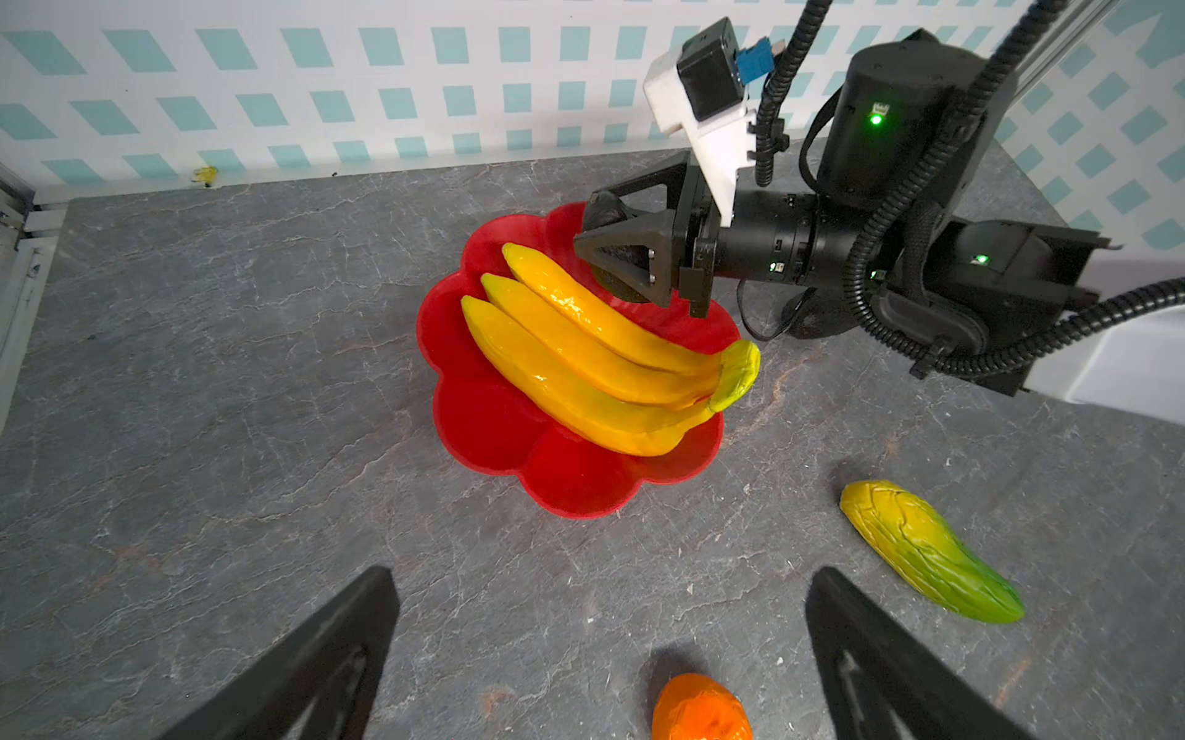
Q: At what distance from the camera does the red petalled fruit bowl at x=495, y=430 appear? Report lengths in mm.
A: About 308 mm.
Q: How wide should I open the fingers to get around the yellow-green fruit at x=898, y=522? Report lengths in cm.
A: About 4.8 cm.
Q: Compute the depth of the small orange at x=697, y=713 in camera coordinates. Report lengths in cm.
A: About 24.7 cm.
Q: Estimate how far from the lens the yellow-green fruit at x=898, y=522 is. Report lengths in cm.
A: About 30.8 cm.
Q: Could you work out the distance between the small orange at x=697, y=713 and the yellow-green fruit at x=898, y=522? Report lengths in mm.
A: About 194 mm.
